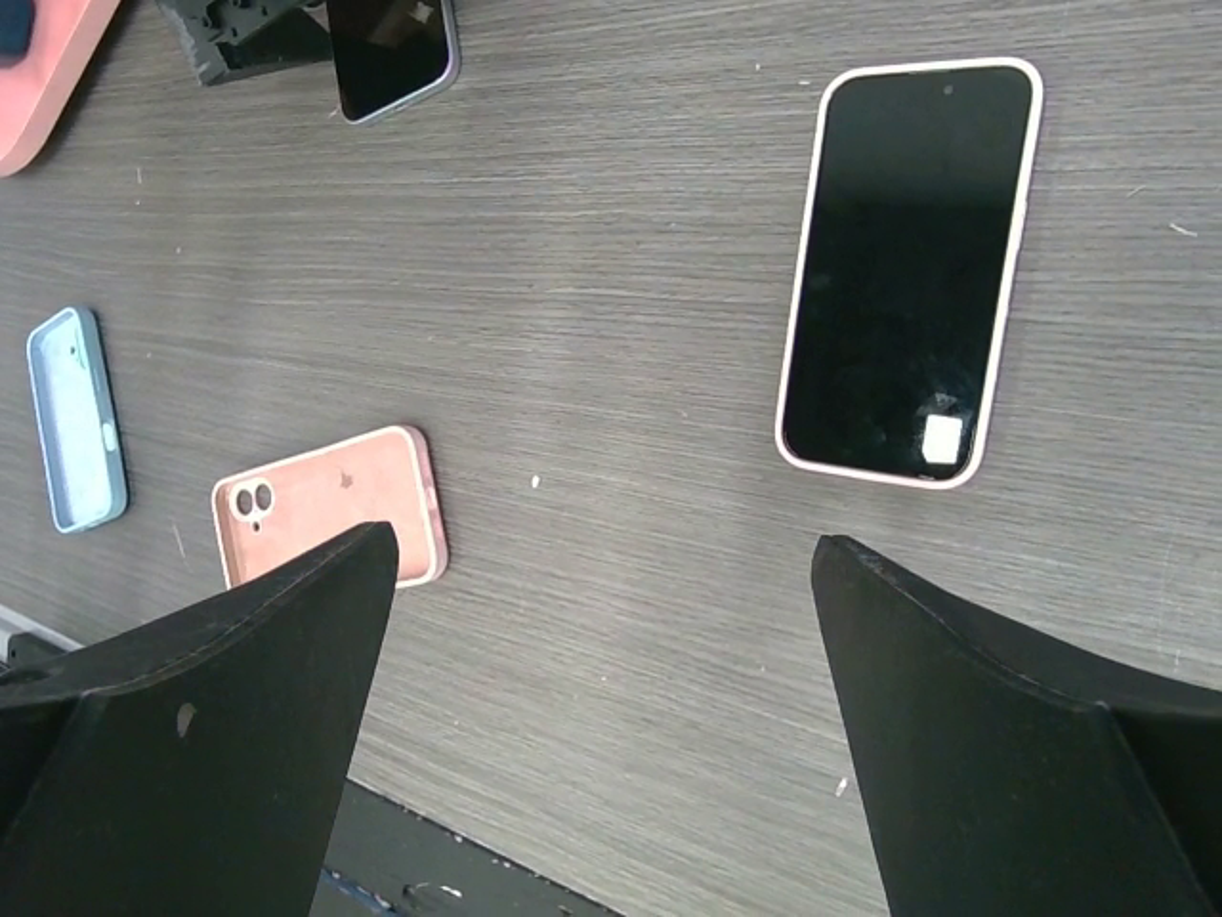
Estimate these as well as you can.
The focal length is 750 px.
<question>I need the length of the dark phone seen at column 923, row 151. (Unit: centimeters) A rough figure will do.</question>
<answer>That's around 15 centimeters.</answer>
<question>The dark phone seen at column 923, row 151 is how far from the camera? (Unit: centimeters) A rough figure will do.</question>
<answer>Maybe 27 centimeters.</answer>
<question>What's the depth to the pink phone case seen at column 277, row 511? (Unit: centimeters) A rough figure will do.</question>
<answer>44 centimeters.</answer>
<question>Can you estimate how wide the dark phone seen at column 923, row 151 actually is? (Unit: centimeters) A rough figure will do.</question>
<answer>About 7 centimeters.</answer>
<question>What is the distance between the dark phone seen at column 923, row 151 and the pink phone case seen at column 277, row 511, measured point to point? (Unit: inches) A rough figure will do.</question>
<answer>Estimated: 15 inches.</answer>
